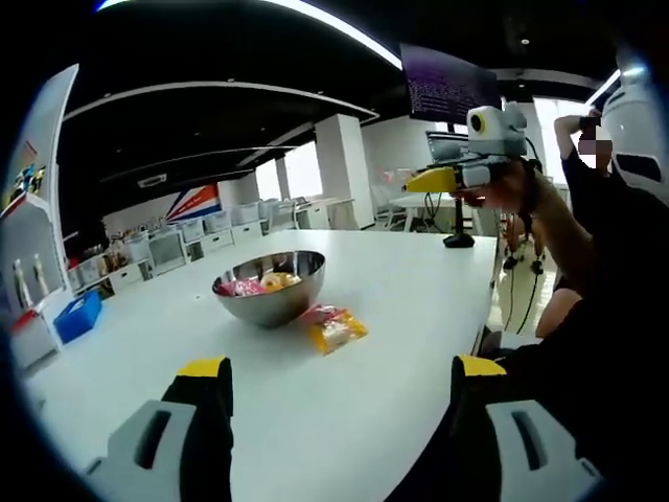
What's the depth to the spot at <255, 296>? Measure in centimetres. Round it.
26 centimetres
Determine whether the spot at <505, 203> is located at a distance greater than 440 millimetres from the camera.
No
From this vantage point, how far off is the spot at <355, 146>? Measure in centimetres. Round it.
426 centimetres
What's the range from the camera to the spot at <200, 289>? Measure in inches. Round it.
22 inches
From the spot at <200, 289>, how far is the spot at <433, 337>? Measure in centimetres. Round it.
63 centimetres
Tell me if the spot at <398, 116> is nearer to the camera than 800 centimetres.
Yes
